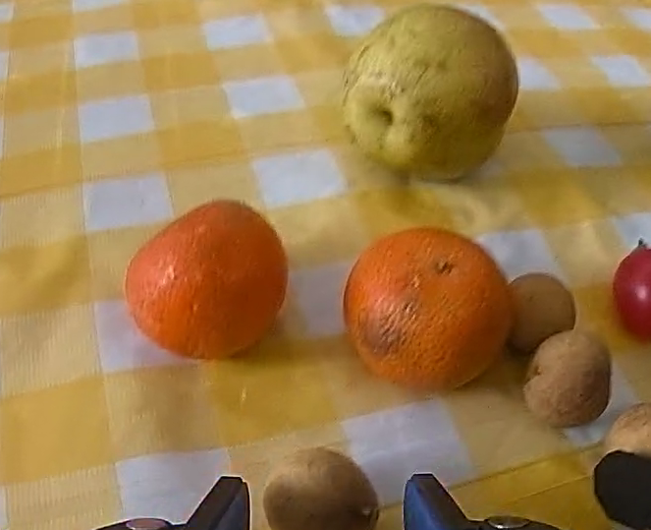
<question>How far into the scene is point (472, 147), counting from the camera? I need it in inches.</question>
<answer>9.5</answer>
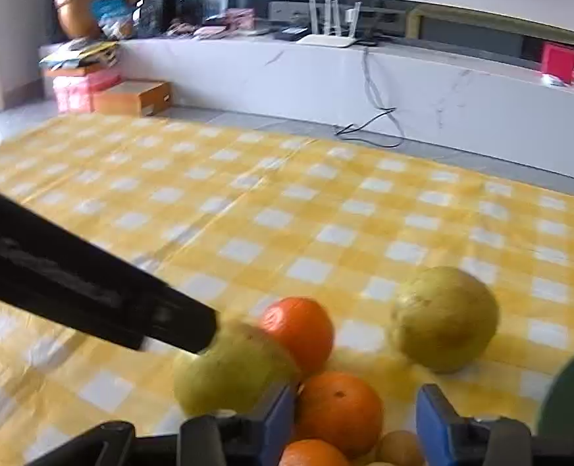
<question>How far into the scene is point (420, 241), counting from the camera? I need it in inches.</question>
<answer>16.3</answer>
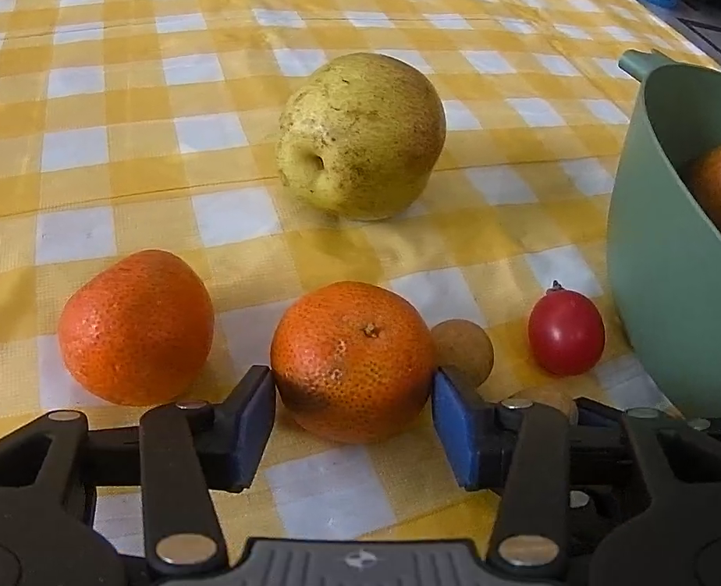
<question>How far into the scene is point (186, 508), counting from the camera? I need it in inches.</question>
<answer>2.8</answer>
